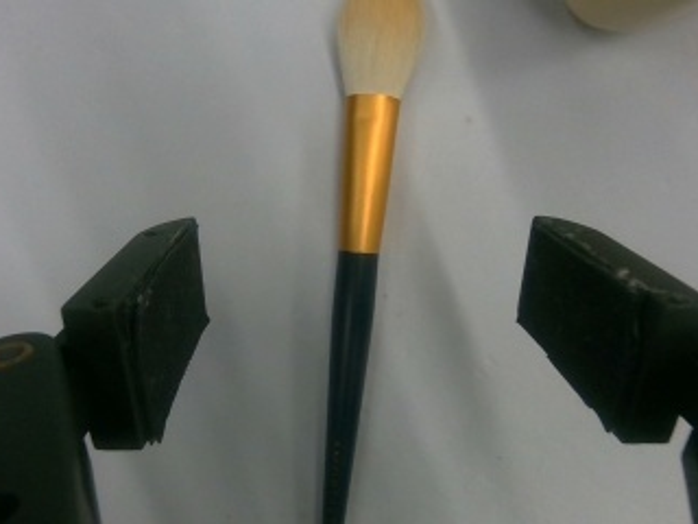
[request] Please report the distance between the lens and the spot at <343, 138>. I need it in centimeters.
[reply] 15
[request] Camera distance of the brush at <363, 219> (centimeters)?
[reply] 14
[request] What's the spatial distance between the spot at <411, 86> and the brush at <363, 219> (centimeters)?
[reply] 5
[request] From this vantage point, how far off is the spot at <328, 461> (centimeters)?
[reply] 16
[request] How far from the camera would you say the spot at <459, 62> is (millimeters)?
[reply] 149
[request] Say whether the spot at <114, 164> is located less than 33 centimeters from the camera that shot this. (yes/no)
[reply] yes
